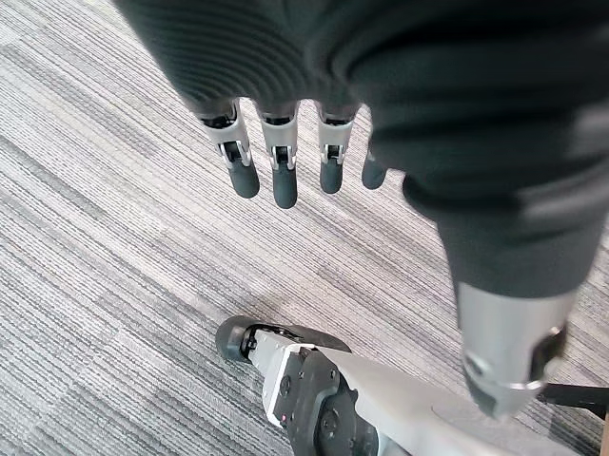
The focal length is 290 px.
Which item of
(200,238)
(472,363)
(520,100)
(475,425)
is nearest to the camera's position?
(520,100)

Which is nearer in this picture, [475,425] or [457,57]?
[457,57]

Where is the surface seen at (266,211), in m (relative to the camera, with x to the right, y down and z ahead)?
(-0.073, -0.039, 0.458)

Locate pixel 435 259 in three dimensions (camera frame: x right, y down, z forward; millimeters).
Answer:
(204, 40, 475)

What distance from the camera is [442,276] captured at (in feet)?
1.532

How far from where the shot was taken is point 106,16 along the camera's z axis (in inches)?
19.41

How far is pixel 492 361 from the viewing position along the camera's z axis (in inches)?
2.40

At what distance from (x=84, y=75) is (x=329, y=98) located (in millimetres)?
577

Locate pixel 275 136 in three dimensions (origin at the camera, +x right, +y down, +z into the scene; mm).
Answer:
(-17, -47, 136)

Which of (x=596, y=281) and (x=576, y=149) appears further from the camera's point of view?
(x=596, y=281)

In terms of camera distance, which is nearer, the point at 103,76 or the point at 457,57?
the point at 457,57

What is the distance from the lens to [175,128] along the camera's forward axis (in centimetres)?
46.7

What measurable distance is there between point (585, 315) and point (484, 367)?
0.613 metres

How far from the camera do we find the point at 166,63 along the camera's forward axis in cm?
6.4

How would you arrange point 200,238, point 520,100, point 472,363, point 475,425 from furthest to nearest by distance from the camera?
1. point 200,238
2. point 475,425
3. point 472,363
4. point 520,100

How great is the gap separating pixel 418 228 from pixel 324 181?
35.7 cm

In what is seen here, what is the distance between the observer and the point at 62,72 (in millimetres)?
452

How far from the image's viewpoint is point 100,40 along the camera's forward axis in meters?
0.477

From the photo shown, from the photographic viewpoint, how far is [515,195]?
1.68 inches

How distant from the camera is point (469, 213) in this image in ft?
0.153

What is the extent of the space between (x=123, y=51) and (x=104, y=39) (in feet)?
0.128

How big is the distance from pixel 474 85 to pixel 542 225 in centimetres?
2.3

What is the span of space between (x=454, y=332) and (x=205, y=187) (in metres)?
0.447
